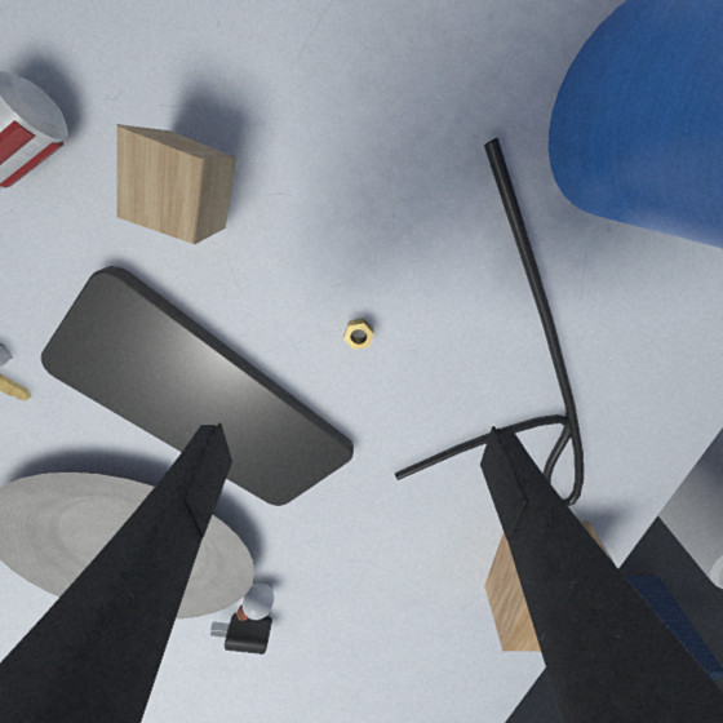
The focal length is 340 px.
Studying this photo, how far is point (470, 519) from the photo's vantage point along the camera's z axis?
0.810ft

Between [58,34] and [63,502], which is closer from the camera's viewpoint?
[58,34]

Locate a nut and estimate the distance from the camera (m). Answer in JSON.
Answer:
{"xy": [362, 340], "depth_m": 0.169}

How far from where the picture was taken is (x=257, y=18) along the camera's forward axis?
0.366ft

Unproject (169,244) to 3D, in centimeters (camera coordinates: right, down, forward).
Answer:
(-8.3, -5.1, 14.9)

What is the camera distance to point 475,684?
41.3 cm

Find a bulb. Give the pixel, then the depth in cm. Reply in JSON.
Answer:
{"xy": [256, 602], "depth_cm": 27.4}

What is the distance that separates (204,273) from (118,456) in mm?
143

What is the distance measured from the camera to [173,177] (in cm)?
10.7

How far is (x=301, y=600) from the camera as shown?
31.0 centimetres

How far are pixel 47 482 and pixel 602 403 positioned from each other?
1.085 ft

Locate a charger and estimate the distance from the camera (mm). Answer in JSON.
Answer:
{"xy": [244, 634], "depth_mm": 306}

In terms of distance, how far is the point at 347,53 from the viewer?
0.380 ft

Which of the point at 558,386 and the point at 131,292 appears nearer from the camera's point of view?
the point at 131,292

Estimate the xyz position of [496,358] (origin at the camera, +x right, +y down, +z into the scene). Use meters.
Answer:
(0.070, -0.002, 0.177)

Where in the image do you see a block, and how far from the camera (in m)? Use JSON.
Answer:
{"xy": [172, 183], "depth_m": 0.108}

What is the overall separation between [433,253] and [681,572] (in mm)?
2257

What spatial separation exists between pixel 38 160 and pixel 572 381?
0.826 feet

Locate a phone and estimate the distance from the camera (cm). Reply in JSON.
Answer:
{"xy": [189, 386], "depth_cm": 17.8}

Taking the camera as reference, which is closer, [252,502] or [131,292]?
[131,292]

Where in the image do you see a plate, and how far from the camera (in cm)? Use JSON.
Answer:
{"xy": [85, 518], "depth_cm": 24.3}

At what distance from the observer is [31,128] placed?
112 millimetres

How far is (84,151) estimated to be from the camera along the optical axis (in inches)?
5.16
